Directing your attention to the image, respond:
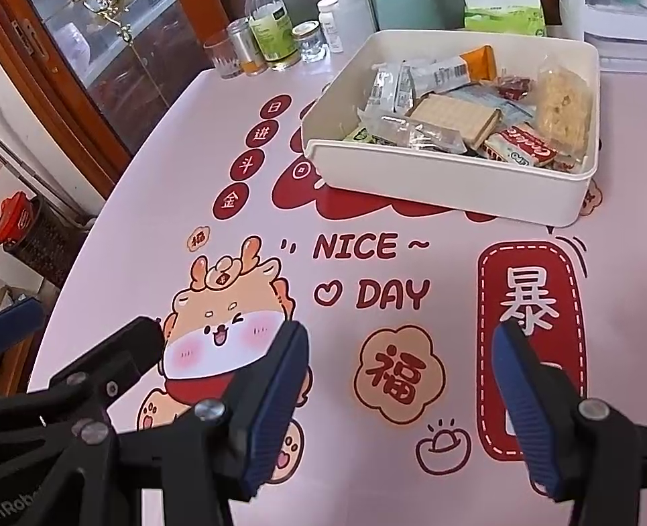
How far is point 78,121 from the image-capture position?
45.43 inches

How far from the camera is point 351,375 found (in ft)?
1.177

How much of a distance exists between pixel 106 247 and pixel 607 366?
0.676m

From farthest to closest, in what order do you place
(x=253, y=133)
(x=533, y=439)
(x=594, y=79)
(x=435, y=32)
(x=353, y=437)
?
(x=253, y=133)
(x=435, y=32)
(x=594, y=79)
(x=353, y=437)
(x=533, y=439)

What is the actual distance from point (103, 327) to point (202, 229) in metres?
0.199

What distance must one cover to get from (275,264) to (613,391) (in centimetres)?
36.1

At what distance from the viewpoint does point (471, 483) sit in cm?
27.3

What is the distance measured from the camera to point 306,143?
0.450m

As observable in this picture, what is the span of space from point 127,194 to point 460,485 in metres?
0.659

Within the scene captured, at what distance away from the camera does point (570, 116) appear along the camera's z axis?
34.4cm

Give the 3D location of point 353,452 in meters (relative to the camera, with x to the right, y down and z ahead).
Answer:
(0.020, 0.160, 0.320)

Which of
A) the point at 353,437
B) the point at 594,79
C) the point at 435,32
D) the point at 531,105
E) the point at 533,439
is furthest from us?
the point at 435,32

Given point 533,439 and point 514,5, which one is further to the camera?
point 514,5

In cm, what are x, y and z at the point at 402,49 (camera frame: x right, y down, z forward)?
(10.4, -30.1, 51.6)

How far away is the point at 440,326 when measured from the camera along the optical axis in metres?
0.352

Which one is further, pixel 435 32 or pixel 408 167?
pixel 435 32

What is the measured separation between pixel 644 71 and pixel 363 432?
611mm

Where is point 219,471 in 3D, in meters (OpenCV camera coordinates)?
(-0.022, 0.042, 0.074)

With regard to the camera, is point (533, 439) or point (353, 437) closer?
point (533, 439)

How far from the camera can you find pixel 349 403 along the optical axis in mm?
345

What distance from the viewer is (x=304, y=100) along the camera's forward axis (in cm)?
62.4

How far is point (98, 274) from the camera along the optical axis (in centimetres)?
57.0

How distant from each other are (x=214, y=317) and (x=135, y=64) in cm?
90.6
